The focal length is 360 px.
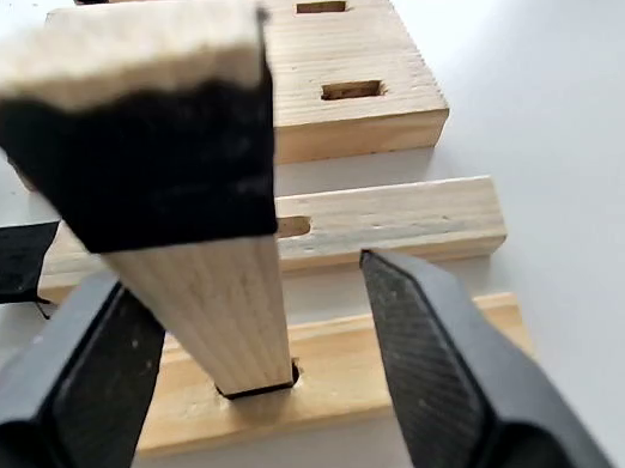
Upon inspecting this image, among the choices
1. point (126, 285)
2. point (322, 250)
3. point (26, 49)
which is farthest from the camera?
point (322, 250)

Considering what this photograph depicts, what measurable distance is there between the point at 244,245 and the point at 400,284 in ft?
0.111

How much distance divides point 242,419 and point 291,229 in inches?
3.10

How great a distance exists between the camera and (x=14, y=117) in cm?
4.1

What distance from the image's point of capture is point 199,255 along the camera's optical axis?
0.203 feet

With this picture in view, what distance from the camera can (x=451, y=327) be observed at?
0.064 m

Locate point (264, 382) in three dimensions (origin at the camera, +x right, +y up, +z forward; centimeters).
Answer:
(-1.6, -4.8, 11.7)

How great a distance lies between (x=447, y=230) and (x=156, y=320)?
0.130 meters

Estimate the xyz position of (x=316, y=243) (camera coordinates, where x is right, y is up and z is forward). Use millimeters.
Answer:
(2, -4, 156)

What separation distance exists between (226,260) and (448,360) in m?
0.040

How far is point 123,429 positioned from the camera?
66mm

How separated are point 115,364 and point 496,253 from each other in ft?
0.572

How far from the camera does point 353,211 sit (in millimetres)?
167

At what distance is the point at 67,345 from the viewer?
0.057m

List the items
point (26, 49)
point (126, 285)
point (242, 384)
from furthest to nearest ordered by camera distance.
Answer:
point (242, 384), point (126, 285), point (26, 49)

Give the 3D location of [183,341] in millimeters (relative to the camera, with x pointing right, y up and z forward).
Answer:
(-30, -25, 82)

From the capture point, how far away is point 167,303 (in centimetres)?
6.8

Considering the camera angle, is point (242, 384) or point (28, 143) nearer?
point (28, 143)

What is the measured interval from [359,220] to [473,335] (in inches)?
4.09

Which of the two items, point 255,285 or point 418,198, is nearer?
point 255,285

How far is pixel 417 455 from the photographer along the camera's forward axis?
0.073 m

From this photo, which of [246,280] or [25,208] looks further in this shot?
[25,208]

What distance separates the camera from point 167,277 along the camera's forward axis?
0.207 ft
